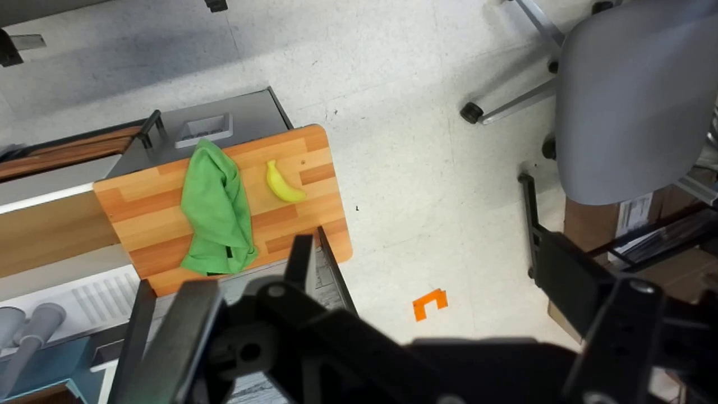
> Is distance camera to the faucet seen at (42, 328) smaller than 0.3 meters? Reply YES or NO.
NO.
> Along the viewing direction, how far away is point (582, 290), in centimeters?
Close to 12.5 centimeters.
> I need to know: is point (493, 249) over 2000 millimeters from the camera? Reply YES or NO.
NO.
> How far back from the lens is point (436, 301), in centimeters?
Approximately 171.3 centimeters.
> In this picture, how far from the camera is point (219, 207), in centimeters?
68.1 centimeters.
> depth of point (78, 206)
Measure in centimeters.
I'd estimate 76.0 centimeters.
